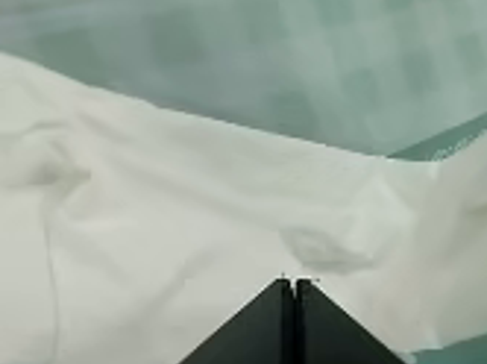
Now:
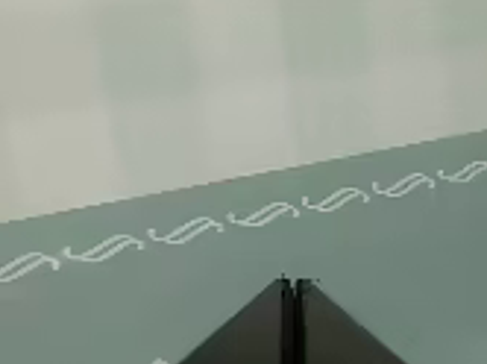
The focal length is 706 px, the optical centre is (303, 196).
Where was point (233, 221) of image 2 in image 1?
out of view
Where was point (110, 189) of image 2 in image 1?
out of view
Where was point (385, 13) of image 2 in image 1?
[39, 202]
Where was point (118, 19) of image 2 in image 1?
out of view
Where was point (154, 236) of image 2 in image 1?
out of view
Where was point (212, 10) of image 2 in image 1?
out of view
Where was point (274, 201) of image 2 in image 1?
out of view
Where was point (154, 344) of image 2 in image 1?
out of view
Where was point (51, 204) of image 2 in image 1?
out of view
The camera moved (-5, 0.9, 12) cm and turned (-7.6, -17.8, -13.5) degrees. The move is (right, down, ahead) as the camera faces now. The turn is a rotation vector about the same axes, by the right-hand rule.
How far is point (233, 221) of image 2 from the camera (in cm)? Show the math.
In image 1: out of view, so can't triangulate
Estimated depth ≈ 30.9 cm
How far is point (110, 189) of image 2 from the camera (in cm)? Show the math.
In image 1: out of view, so can't triangulate
Estimated depth ≈ 29.0 cm
